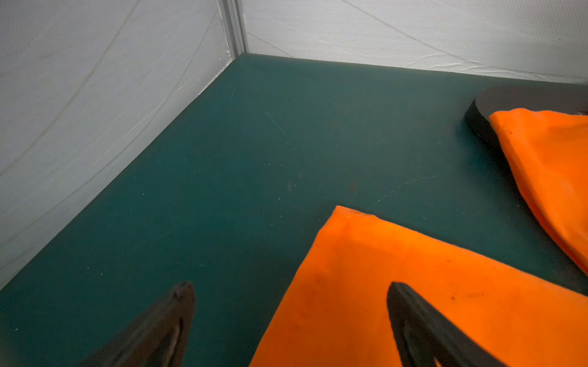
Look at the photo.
camera range to the cloth seen at x=519, y=315 (cm)	13.1
the cloth seen at x=519, y=315 lateral side	right
